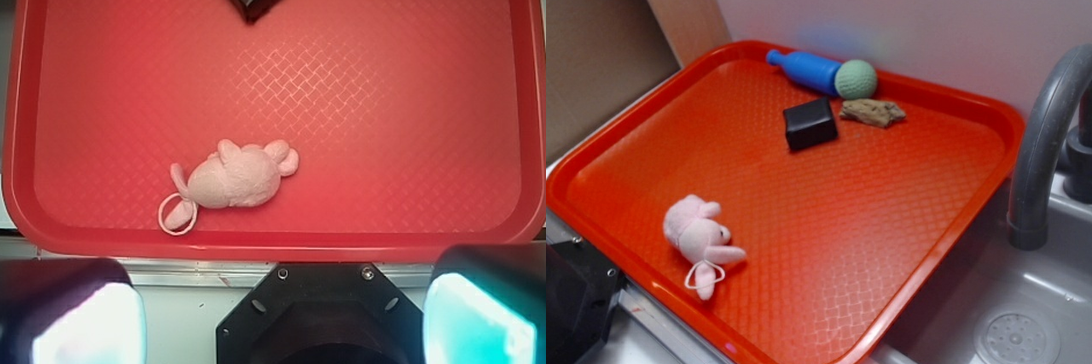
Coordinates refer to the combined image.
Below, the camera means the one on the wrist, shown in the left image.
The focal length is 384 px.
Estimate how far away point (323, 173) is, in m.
0.28
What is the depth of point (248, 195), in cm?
26.6
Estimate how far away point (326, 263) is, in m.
0.26
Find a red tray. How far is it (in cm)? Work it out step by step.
Pixel: (497, 90)
Edges: (12, 68), (545, 68)
Apparent size = 545 - 12 = 533 px
Actual size ≈ 40.5 cm
Depth = focal length * actual size / apparent size = 384 * 40.5 / 533 = 29.2 cm
